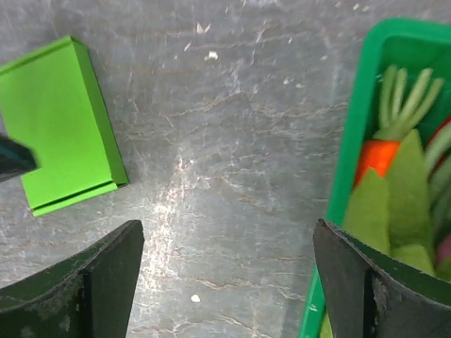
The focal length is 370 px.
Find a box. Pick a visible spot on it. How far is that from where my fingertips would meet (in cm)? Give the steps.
Where the fingertips would meet: at (226, 229), depth ≈ 14.9 cm
Box: at (48, 92), depth ≈ 30.1 cm
Ahead = object depth - fingertip depth = 30.1 - 14.9 = 15.2 cm
Right of the fingertips ≈ -14.9 cm
Down from the fingertips ≈ -9.3 cm
Total distance = sqrt(ahead^2 + right^2 + down^2) = sqrt(15.2^2 + (-14.9)^2 + (-9.3)^2) = 23.2 cm
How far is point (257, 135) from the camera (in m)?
0.299
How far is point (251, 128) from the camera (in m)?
0.300
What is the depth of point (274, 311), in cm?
30.1
